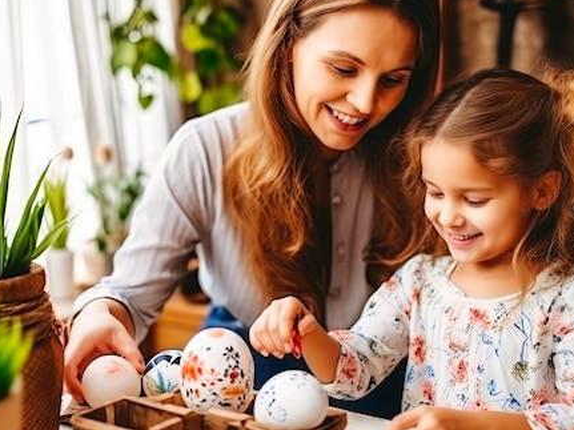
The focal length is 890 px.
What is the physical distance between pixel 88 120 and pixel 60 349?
186 cm

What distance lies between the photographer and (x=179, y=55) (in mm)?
3279

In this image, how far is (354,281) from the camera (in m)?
1.83

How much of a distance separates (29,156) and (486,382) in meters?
1.73

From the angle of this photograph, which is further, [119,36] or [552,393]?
[119,36]

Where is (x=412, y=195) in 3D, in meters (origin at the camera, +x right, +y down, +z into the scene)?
(0.23, -0.04, 1.65)

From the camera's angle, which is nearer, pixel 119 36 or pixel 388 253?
pixel 388 253

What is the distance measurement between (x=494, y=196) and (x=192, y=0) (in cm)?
205

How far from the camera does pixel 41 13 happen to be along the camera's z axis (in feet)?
8.77

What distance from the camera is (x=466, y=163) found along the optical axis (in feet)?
4.35

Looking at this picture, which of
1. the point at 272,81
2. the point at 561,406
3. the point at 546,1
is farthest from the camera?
the point at 546,1

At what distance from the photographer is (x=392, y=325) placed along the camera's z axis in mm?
1500

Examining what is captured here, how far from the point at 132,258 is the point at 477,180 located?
2.40 ft

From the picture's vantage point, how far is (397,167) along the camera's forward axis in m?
1.73

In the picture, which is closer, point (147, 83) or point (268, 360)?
point (268, 360)

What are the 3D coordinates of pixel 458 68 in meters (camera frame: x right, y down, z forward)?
(0.58, -0.49, 3.01)

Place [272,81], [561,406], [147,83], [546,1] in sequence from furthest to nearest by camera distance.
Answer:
[147,83]
[546,1]
[272,81]
[561,406]

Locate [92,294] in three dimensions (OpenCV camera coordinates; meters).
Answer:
(-0.36, 0.15, 1.61)

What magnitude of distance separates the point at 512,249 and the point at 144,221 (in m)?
0.73

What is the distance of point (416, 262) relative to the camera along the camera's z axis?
5.08 feet

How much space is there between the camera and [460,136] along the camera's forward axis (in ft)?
4.41

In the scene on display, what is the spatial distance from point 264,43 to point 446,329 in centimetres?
62

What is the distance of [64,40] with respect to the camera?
9.17ft
